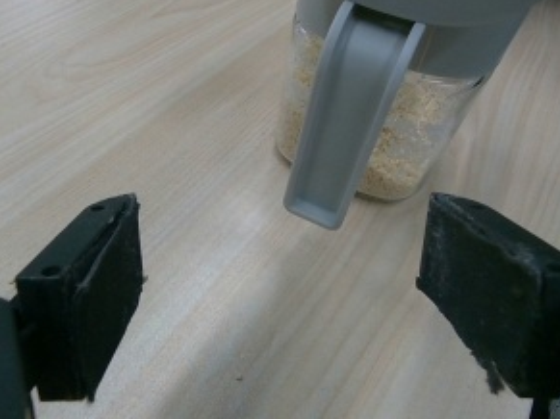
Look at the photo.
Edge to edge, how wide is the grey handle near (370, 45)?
0.8 inches
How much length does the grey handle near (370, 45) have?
2.7 inches
